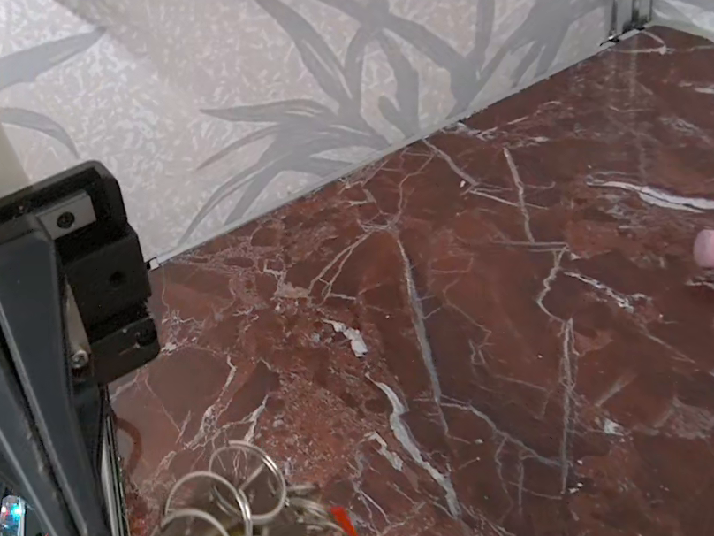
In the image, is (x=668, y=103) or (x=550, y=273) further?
(x=668, y=103)

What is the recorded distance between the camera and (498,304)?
57.2cm

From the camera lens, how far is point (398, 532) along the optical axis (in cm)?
44.5

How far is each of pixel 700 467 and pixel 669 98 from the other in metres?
0.39

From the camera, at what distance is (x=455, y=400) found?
0.51 m

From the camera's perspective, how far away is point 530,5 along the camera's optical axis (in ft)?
2.74

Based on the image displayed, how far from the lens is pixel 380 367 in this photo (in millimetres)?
542

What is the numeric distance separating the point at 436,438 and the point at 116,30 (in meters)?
0.49

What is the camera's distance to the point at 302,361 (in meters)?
0.56

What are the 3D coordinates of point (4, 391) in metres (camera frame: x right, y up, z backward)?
(-0.083, -0.029, -0.127)

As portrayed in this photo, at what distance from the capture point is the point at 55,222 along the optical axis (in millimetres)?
170

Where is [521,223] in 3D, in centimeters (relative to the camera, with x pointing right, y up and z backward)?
(13.7, 3.9, -63.6)

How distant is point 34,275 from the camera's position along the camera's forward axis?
144mm

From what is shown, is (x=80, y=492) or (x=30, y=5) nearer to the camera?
(x=80, y=492)

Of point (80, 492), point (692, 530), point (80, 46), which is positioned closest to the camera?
point (80, 492)

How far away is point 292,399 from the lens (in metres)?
0.53

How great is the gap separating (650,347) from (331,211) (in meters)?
0.30

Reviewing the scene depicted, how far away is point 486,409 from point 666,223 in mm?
224

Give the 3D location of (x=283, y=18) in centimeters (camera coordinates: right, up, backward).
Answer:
(-8.6, 27.0, -69.9)

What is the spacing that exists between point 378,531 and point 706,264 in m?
0.30

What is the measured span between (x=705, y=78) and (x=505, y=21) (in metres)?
0.21

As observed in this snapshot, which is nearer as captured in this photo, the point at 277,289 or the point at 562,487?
the point at 562,487

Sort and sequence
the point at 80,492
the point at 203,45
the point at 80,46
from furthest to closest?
the point at 203,45 > the point at 80,46 > the point at 80,492
